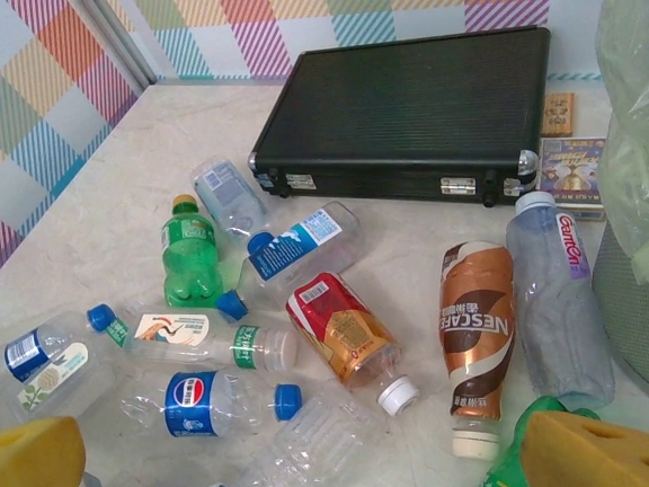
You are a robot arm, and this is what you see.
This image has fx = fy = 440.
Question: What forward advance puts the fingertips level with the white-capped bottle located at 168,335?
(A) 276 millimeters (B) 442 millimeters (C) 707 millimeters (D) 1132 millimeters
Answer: (A)

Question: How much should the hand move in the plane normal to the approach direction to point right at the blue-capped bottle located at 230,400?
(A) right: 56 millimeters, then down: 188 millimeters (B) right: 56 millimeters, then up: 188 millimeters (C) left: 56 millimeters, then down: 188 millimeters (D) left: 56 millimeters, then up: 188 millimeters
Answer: (C)

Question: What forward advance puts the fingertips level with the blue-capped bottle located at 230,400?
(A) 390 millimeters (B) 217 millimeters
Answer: (B)

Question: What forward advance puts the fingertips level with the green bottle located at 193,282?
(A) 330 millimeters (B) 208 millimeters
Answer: (A)

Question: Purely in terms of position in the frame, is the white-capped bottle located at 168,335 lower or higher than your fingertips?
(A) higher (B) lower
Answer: (A)

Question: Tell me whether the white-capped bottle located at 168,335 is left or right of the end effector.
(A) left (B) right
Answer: (A)

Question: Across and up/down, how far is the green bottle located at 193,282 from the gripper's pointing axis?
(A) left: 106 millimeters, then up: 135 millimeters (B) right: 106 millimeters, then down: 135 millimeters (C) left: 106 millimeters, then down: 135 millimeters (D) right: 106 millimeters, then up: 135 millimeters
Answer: (C)

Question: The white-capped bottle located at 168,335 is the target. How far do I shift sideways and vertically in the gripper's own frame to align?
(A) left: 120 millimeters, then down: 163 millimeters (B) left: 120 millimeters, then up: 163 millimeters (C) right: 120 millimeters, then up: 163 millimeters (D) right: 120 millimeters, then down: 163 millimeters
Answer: (A)

